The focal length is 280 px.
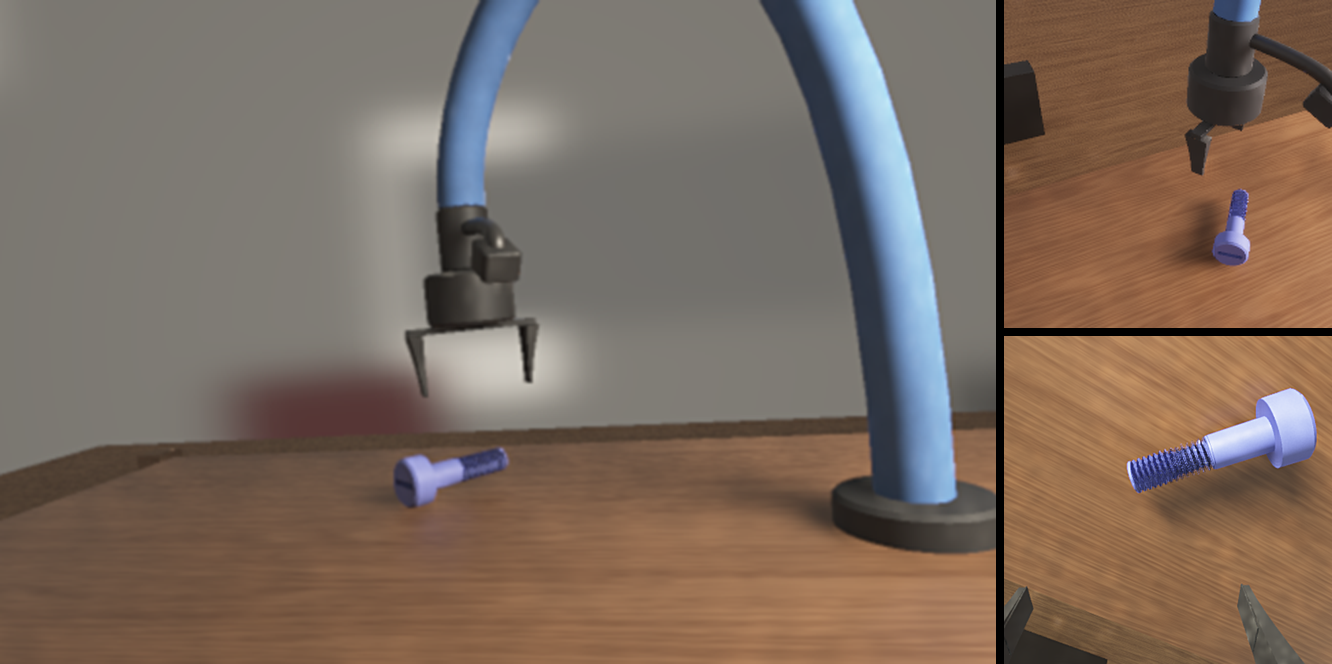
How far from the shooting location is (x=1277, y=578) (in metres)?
0.227

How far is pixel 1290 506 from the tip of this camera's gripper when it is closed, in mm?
127

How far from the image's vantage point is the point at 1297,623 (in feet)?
0.821

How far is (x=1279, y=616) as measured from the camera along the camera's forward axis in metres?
0.246

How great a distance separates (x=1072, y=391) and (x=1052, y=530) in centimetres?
9.8

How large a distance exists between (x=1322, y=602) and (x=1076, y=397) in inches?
9.60

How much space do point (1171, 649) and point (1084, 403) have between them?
1.644 metres

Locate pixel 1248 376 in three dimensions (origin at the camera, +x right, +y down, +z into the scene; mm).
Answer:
(45, -69, 159)

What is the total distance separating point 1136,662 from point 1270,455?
68.00 inches

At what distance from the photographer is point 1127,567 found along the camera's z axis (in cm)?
21.8

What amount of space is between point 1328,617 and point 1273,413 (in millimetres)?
200

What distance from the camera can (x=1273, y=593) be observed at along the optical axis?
0.766 feet

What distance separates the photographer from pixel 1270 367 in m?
0.157

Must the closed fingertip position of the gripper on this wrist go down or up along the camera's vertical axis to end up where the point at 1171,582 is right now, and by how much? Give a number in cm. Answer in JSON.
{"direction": "down", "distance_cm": 2.2}

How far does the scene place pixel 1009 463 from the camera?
17.7 centimetres

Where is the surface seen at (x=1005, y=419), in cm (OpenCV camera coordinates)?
(-9.6, -4.8, 16.5)

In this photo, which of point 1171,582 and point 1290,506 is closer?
point 1290,506

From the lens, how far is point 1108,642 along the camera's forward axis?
1513 millimetres

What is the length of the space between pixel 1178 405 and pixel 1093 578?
0.145m

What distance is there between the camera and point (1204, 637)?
256 mm

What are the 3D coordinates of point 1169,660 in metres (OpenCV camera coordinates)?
(0.011, 0.900, 1.591)
